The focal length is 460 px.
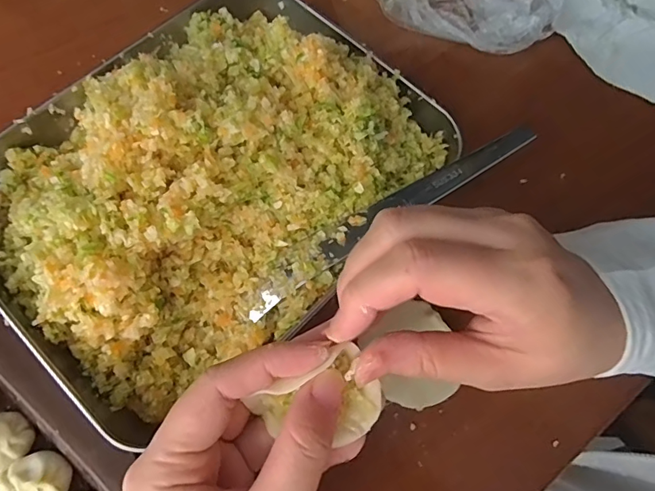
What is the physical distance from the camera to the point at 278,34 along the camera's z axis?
25.6 centimetres

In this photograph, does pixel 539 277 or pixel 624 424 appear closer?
pixel 539 277

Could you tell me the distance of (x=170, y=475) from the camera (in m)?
0.16

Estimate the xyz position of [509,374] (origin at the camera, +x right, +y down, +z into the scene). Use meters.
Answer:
(0.073, 0.052, 0.194)

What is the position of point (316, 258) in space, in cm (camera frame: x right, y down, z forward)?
(-0.7, 0.7, 24.6)

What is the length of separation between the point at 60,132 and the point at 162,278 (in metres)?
0.12

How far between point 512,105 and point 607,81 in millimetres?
89

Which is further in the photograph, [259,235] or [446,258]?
[259,235]

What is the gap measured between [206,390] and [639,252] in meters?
0.21

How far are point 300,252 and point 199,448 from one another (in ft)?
0.37

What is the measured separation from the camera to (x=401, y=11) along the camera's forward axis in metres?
0.34

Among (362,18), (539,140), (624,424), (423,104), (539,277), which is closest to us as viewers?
(539,277)

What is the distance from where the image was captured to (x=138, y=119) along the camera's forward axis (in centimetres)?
21.4

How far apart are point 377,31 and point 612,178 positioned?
208mm

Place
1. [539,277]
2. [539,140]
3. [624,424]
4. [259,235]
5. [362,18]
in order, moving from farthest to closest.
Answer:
1. [624,424]
2. [362,18]
3. [539,140]
4. [259,235]
5. [539,277]

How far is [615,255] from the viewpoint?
0.23m

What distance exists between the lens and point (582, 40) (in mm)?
374

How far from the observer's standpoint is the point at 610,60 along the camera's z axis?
0.38 m

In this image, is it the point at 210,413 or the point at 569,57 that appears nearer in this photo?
the point at 210,413

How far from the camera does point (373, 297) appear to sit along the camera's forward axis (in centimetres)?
16.6

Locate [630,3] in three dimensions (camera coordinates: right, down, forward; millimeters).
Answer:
(245, -198, 390)

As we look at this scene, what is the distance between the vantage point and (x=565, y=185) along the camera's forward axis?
33.1cm

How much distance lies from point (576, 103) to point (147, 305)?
332 mm
